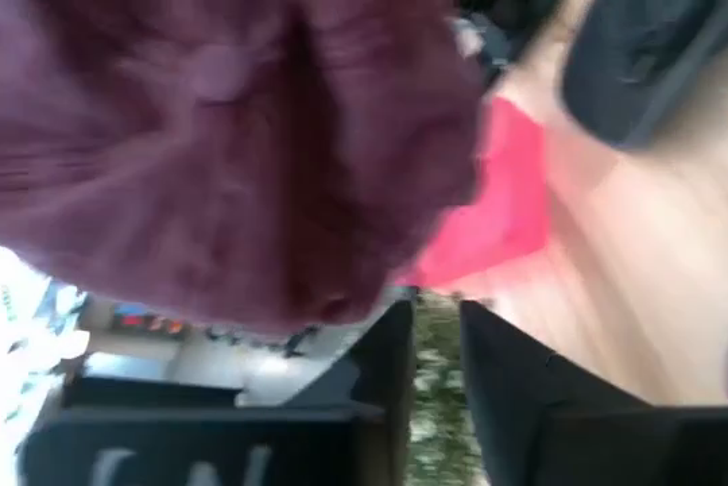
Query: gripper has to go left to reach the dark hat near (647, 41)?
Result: no
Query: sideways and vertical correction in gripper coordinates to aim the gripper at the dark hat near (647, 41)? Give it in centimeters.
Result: 22.4 to the right, 9.9 up
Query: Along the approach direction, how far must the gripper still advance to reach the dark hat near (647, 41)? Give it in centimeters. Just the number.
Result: 35.4
